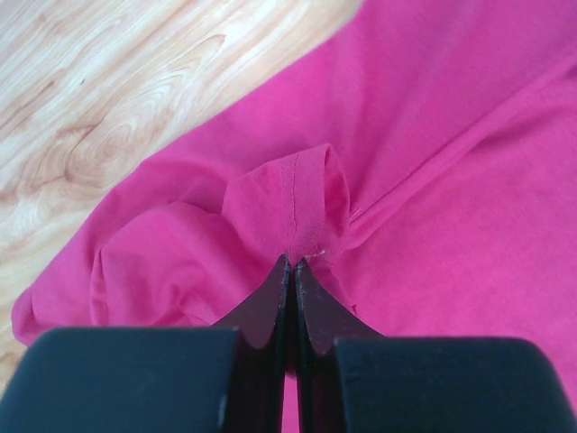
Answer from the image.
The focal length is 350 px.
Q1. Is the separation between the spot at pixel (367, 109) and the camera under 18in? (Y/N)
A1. Y.

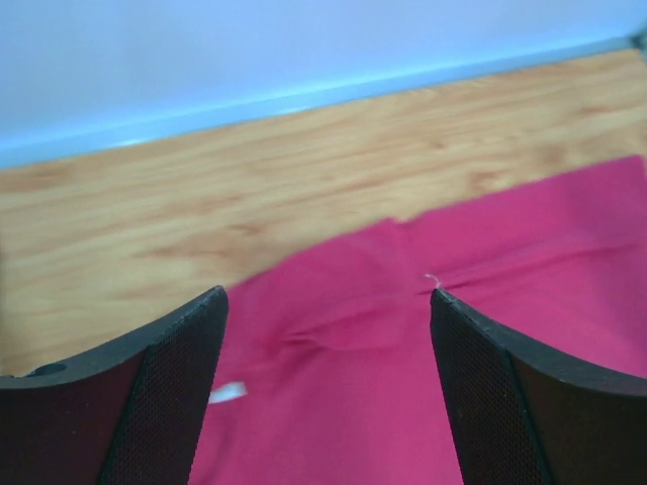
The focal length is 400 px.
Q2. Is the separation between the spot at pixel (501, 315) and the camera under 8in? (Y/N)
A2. N.

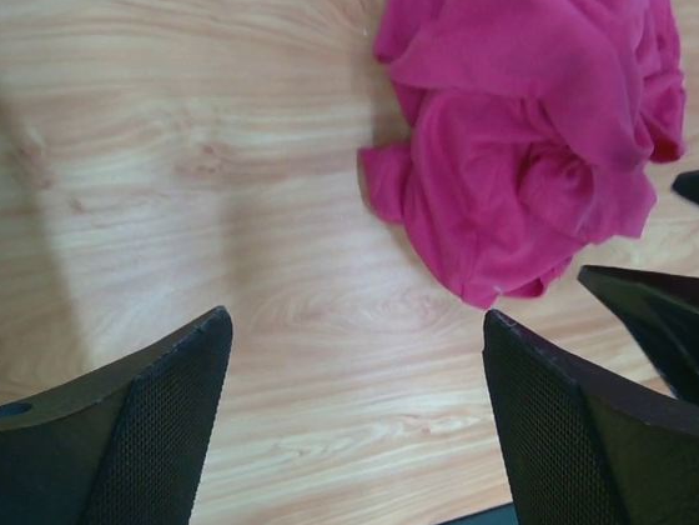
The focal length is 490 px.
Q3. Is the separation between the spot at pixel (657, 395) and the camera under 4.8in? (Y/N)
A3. Y.

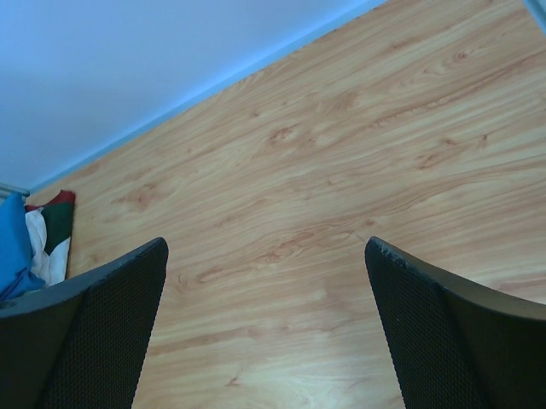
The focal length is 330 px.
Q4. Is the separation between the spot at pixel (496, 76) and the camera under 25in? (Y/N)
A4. Y.

